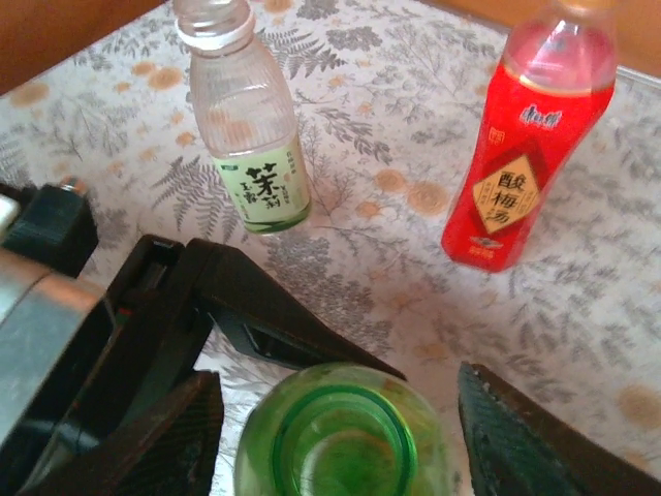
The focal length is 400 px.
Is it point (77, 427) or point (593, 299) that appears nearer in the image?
point (77, 427)

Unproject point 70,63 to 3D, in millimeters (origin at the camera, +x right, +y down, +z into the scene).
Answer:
(-346, -249, 527)

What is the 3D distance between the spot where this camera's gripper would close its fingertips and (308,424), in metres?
0.015

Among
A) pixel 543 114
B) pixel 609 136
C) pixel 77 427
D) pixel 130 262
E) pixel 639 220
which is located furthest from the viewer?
pixel 609 136

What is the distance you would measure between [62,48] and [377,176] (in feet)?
1.715

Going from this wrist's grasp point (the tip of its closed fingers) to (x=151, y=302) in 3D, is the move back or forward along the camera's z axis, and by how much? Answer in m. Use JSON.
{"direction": "forward", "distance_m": 0.031}

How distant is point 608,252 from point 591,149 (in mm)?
117

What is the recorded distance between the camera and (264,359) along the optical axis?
0.578 feet

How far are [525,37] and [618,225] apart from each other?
0.230 metres

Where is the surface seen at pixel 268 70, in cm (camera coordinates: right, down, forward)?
(-3.7, -10.3, 22.8)

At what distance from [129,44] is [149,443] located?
62.0 centimetres

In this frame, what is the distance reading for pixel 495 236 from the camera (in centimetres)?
28.0

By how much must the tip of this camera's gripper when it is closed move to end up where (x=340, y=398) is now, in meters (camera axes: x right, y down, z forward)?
(0.000, 0.006, 0.009)

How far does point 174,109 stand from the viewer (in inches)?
18.21

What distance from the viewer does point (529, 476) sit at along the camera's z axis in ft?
0.209

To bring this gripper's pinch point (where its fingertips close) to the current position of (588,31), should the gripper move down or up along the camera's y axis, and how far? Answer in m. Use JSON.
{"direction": "up", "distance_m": 0.126}

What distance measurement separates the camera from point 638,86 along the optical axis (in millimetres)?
423

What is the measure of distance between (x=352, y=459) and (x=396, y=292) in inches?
9.08

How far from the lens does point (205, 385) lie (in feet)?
0.271

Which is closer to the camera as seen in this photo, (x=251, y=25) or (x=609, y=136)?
(x=251, y=25)

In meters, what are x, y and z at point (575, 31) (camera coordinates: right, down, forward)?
(0.105, -0.095, 0.171)

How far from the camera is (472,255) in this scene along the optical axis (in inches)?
12.13

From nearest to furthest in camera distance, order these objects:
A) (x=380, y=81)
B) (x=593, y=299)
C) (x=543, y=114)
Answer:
1. (x=543, y=114)
2. (x=593, y=299)
3. (x=380, y=81)

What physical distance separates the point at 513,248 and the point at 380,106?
22.8cm

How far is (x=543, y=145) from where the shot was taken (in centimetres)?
20.3

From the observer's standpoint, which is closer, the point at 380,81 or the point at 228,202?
the point at 228,202

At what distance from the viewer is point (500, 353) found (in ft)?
0.961
